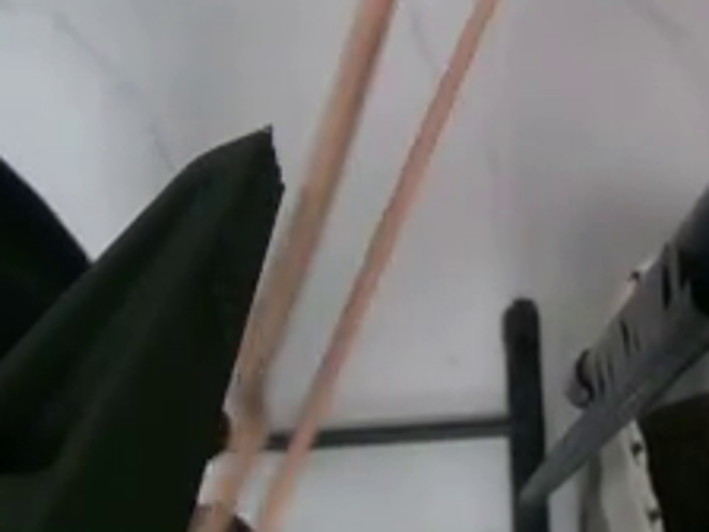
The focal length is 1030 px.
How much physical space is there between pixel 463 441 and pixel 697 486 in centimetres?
24.6

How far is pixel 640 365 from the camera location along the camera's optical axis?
1.381 feet

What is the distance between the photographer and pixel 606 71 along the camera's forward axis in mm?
1193

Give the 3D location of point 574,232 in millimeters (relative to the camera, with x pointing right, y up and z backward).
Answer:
(248, 37, -1137)

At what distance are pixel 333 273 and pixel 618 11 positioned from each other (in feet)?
1.555

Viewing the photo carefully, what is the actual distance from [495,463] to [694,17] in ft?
1.962

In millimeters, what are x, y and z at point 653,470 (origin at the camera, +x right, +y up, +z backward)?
(288, -199, -970)

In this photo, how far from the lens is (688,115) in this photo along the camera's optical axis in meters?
1.167

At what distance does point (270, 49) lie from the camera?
1243mm

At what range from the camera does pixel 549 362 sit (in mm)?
1094

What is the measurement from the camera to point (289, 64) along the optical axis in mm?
1236

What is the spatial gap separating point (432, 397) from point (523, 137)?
318mm

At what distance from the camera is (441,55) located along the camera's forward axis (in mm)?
1238

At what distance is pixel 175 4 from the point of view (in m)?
1.268

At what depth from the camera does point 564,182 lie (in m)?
1.156

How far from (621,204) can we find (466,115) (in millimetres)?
214

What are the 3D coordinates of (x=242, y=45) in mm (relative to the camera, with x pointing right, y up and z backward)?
(-128, 261, -1246)
